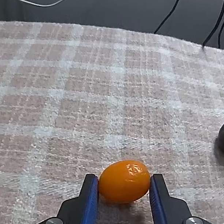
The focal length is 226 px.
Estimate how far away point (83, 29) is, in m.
0.24
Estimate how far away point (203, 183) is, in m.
0.15
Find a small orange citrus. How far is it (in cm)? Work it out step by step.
Position in the image: (125, 180)
Edge pixels: (122, 204), (126, 160)
Span in pixels = sqrt((126 - 122)^2 + (204 - 160)^2) = 44 px
Real span ≈ 2.4 cm
Depth = focal length * real span / span in pixels = 226 * 2.4 / 44 = 12.3 cm
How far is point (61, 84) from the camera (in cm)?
18.0
